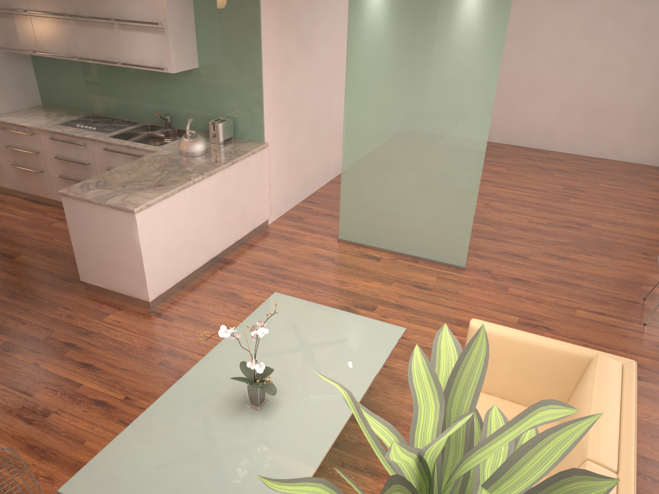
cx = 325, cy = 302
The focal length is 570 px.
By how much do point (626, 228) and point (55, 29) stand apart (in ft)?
20.8

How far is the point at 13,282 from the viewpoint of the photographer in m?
4.96

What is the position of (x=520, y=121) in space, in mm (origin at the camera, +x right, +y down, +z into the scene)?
(2998, -2782, 8730)

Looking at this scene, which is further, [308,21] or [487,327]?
[308,21]

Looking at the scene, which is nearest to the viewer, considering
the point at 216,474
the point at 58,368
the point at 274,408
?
the point at 216,474

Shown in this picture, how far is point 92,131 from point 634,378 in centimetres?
535

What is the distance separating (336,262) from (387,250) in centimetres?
55

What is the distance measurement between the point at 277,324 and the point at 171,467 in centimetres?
122

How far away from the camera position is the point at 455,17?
440 centimetres

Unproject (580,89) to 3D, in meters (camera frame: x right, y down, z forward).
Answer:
(3.68, -3.06, 8.18)

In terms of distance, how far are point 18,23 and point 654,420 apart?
22.0 ft

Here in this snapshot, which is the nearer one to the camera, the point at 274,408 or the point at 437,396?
the point at 437,396

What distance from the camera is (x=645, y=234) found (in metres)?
6.18

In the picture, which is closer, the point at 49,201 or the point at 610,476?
the point at 610,476

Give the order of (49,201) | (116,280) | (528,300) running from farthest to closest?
(49,201) → (528,300) → (116,280)

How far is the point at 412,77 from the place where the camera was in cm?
475

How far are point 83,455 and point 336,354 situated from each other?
5.21 ft

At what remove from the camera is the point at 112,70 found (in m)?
6.01

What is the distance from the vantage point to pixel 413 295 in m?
4.95

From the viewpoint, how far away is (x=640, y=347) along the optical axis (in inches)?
172

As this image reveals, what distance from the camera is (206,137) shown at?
5.71 m

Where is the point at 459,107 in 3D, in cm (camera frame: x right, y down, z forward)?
(111, -161, 470)

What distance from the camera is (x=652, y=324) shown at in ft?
15.3
